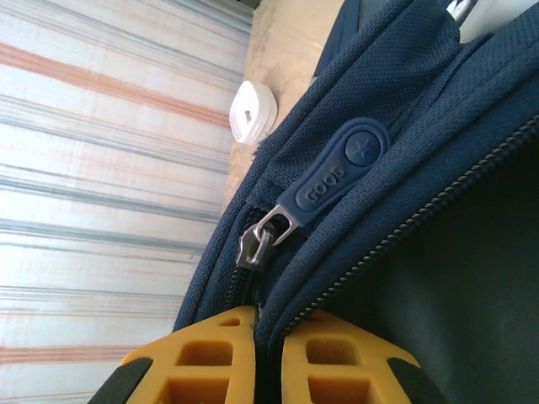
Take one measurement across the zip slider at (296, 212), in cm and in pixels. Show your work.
True size ≈ 4.8 cm
Edge pixels: (246, 267), (379, 122)
Size in the image = √((379 − 246)² + (267 − 122)²) = 197 px
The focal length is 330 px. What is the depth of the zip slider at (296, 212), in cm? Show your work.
Distance from the camera = focal length × true size / size in the image = 330 × 4.8 / 197 = 8.0 cm
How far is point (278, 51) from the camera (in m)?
0.576
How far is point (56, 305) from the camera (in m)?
0.608
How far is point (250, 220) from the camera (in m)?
0.088
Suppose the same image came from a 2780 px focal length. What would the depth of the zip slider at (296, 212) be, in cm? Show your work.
Distance from the camera = focal length × true size / size in the image = 2780 × 4.8 / 197 = 67.7 cm
